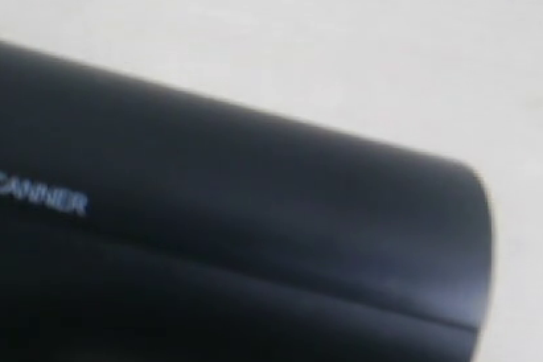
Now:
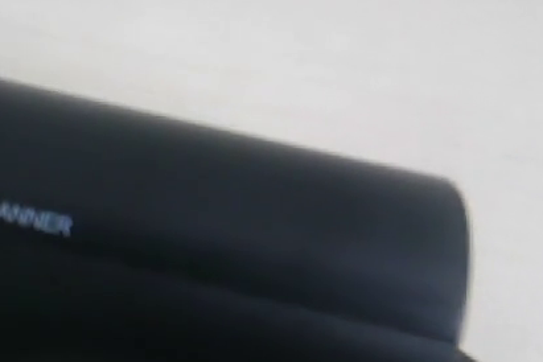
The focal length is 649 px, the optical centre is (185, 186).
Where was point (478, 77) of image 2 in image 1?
[454, 139]
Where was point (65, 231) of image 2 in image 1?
moved
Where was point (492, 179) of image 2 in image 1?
hidden
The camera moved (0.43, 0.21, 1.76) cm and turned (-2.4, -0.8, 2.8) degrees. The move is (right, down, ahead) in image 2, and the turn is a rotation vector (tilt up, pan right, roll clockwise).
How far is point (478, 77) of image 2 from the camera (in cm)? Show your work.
Same point in image 1: (454, 139)
Lens distortion: small
Without the rotation = (454, 139) rotated by (2.4, 0.8, -2.8) degrees = (463, 98)
Shift in y = 98 - 77 = 21 px
Pixels from centre = 98 - 186 = -88 px
Depth = (focal length × move down - pixels from centre × move ahead) / shift = (649 × 0.21 - (-88) × 1.76) / 21 = (136.29 - (-154.88)) / 21 = 291.17 / 21 = 13.9 cm
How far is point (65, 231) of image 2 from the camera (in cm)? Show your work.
Same point in image 1: it moved, so can't triangulate
Estimated depth ≈ 7.8 cm
